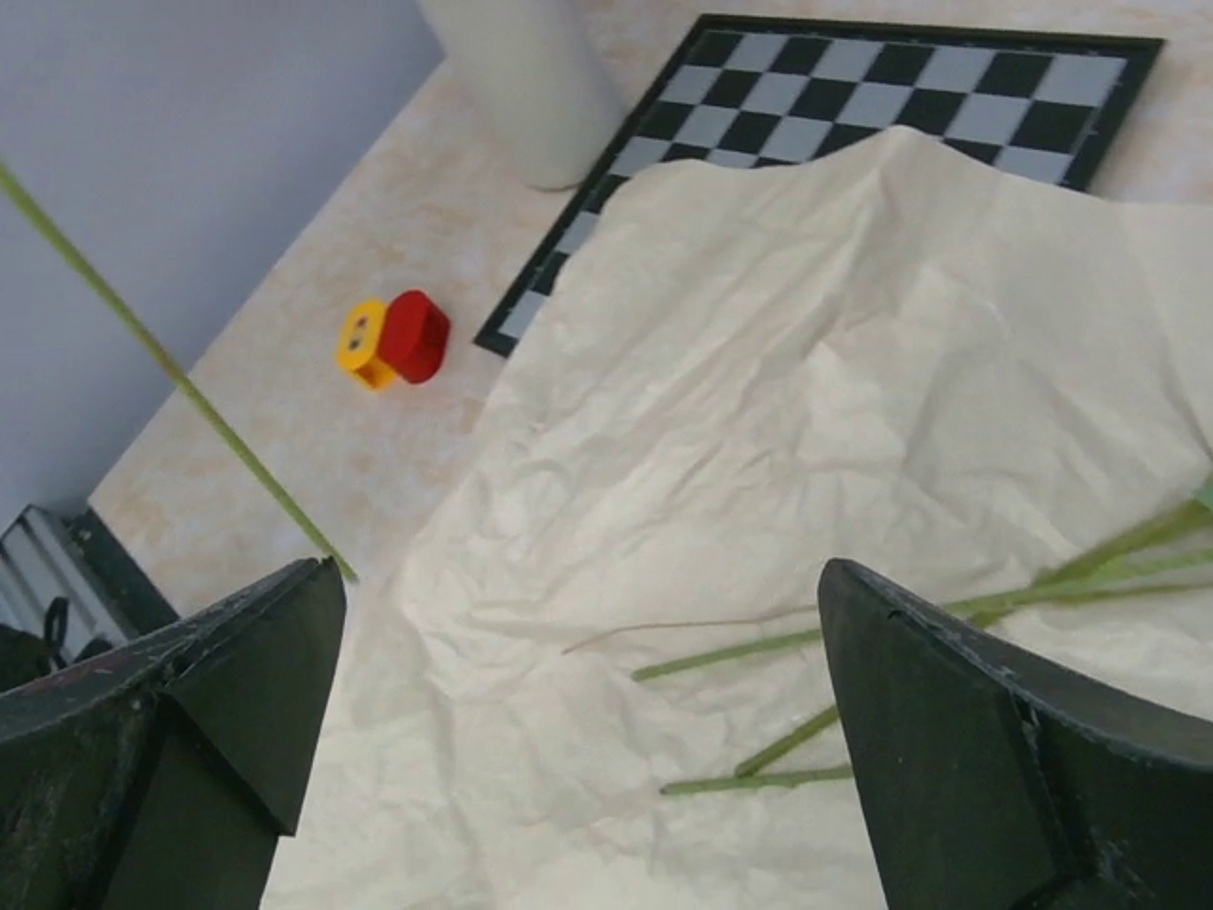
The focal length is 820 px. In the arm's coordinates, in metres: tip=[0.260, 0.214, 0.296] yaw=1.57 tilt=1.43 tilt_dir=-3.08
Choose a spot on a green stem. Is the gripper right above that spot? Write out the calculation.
Green stem: pixel (793, 778)
Going straight down, the gripper lands at: (829, 804)
Offset right in the image ≈ -0.015 m
Offset up in the image ≈ 0.012 m
Image right, in the arm's axes = (cos(yaw), sin(yaw)) = (cos(1.57), sin(1.57)) = (0.001, 1.000)
Image up, in the arm's axes = (-sin(yaw), cos(yaw)) = (-1.000, 0.001)
Move = offset right × image right + offset up × image up = -0.015 × (0.001, 1.000) + 0.012 × (-1.000, 0.001) = (-0.012, -0.015) m
New position = tip + move = (0.260, 0.214) + (-0.012, -0.015) = (0.248, 0.199) m
Length of the move = √((-0.012)² + (-0.015)²) = 0.019 m
Lined up (within 0.02 m)? 0.019 < 0.02, so yes
